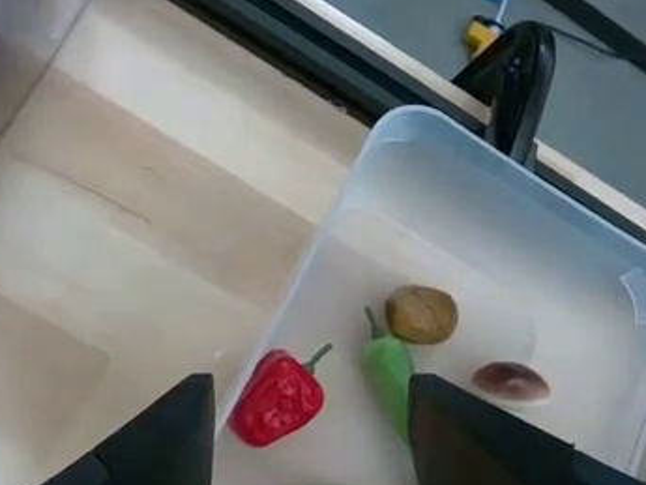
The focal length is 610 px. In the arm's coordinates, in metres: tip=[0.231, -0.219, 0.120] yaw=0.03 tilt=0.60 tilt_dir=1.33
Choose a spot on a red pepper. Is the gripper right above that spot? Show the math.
Red pepper: pixel (281, 399)
Where the gripper would land: (243, 418)
Gap right in the picture ~ 0.013 m
Gap up in the picture ~ 0.006 m
Picture right, in the arm's axes = (cos(yaw), sin(yaw)) = (cos(0.03), sin(0.03)) = (1.000, 0.030)
Picture up, in the arm's axes = (-sin(yaw), cos(yaw)) = (-0.030, 1.000)
Move = gap right * picture right + gap up * picture up = 0.013 * (1.000, 0.030) + 0.006 * (-0.030, 1.000) = (0.013, 0.006) m
New position = tip + move = (0.231, -0.219) + (0.013, 0.006) = (0.244, -0.213) m
Distance to move = sqrt(0.013**2 + 0.006**2) = 0.014 m
Lined up (within 0.02 m)? 0.014 < 0.02, so yes
